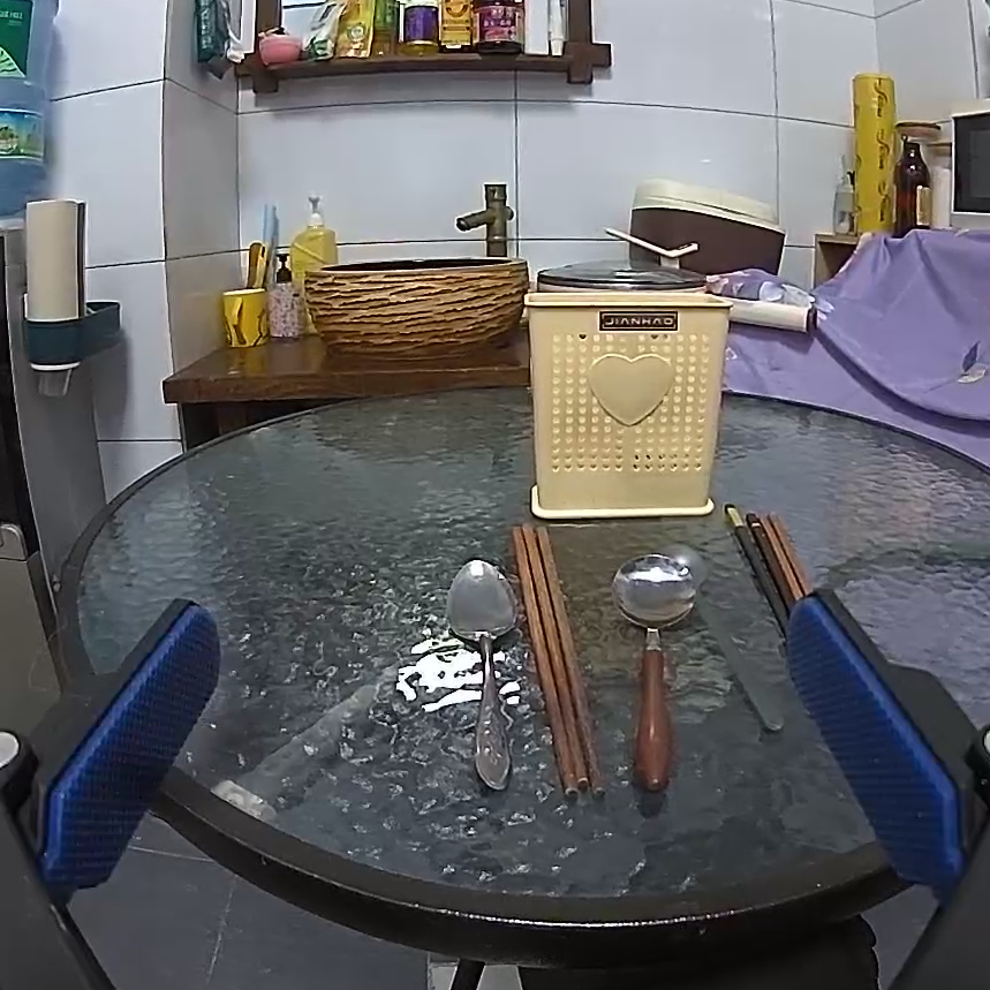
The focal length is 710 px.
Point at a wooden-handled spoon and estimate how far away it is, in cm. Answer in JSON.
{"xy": [655, 658], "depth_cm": 31.5}
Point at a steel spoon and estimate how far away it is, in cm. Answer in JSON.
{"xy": [488, 658], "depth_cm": 33.3}
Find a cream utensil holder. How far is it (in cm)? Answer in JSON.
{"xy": [628, 420], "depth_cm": 48.8}
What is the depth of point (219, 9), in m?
1.06
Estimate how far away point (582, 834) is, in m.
0.22
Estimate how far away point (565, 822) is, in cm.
22.9
